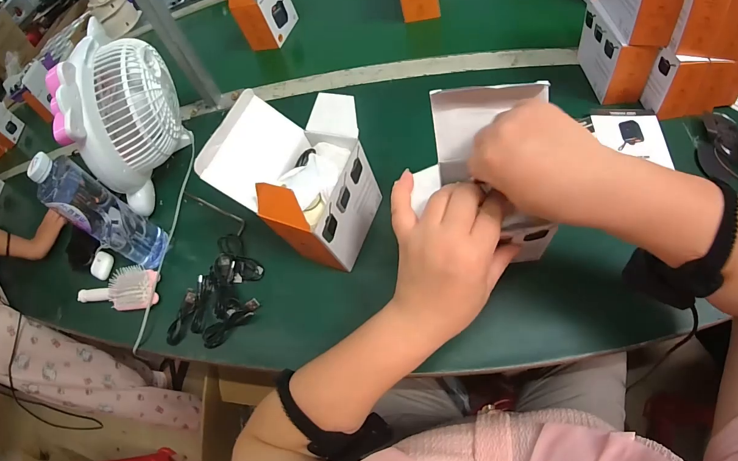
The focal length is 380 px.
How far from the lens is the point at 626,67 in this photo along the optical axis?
1.141 feet

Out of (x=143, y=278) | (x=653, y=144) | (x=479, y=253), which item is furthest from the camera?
(x=143, y=278)

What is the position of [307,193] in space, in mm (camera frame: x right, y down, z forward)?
(-54, -32, 325)

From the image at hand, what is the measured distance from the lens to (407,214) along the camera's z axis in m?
0.29

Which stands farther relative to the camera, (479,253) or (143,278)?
(143,278)

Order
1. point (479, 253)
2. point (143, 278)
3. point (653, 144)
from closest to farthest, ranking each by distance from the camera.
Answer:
point (479, 253) < point (653, 144) < point (143, 278)

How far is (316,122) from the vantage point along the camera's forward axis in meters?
0.35

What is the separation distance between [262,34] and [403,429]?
2.264ft

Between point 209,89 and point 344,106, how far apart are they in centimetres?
31.9

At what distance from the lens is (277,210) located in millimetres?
311

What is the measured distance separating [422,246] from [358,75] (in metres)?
0.36

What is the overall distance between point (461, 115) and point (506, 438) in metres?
0.26

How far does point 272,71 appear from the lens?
0.68 m

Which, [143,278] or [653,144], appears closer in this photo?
[653,144]

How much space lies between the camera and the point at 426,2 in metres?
0.53

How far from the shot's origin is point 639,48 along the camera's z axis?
0.32 m

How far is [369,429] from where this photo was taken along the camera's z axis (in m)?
0.33

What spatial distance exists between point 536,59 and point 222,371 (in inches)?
35.31

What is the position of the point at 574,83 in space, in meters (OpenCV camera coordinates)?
(0.398, -0.276, 0.602)

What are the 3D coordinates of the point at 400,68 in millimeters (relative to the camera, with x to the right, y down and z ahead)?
(46, -239, 517)

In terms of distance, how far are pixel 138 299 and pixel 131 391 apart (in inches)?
17.58

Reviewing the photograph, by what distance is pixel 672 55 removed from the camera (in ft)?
0.99
